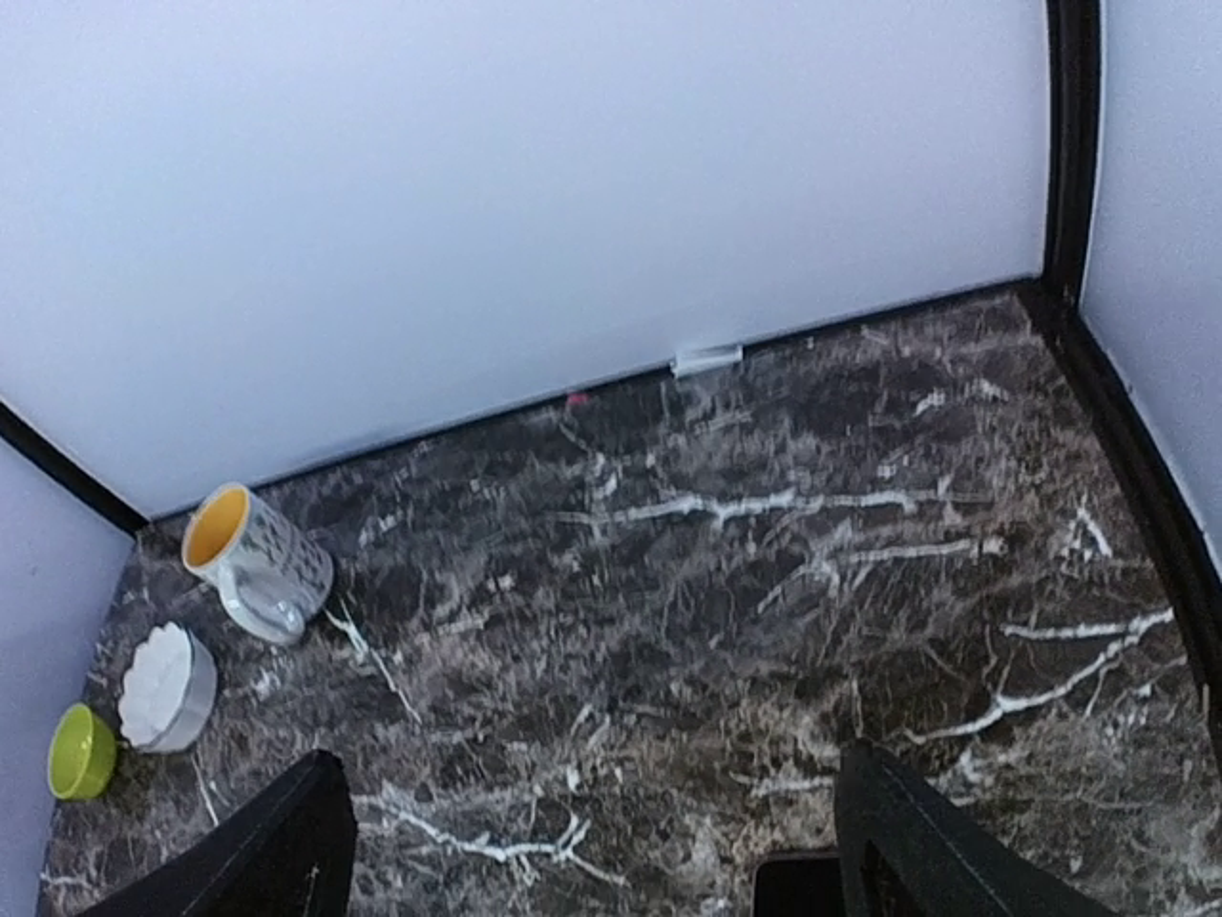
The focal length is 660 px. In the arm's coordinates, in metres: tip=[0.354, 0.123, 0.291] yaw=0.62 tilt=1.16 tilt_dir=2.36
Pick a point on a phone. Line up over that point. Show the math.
Phone: at (795, 879)
Spot straight below the gripper: (789, 862)
Error right in the image ≈ 0.002 m
Error up in the image ≈ -0.010 m
Image right, in the arm's axes = (cos(yaw), sin(yaw)) = (cos(0.62), sin(0.62)) = (0.814, 0.581)
Image up, in the arm's axes = (-sin(yaw), cos(yaw)) = (-0.581, 0.814)
Move = error right × image right + error up × image up = 0.002 × (0.814, 0.581) + (-0.010) × (-0.581, 0.814) = (0.007, -0.007) m
Target = tip + move = (0.354, 0.123) + (0.007, -0.007) = (0.361, 0.116) m
Distance to move = √(0.007² + (-0.007)²) = 0.010 m
Lined up before the move (within 0.02 m)? 0.010 < 0.02, so yes
